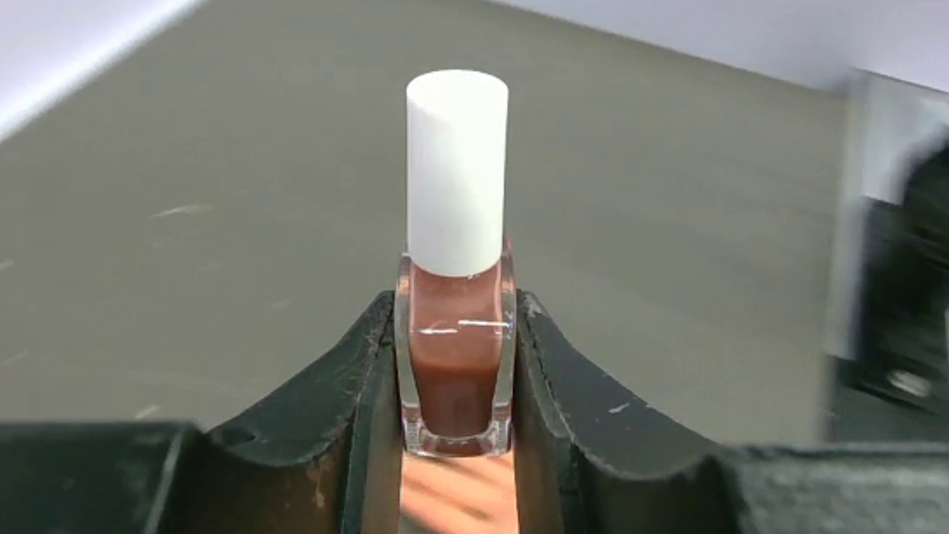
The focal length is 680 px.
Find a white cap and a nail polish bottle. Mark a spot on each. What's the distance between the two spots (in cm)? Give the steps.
White cap: at (454, 106), depth: about 9.8 cm
Nail polish bottle: at (454, 294), depth: about 11.1 cm
Offset across the image: about 2.8 cm
Depth offset = 11.1 - 9.8 = 1.3 cm
Distance = sqrt(offset across the image^2 + depth offset^2) = sqrt(2.8^2 + 1.3^2) = 3.1 cm
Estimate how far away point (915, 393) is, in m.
0.456
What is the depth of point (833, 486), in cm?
3.2
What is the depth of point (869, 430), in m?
0.442
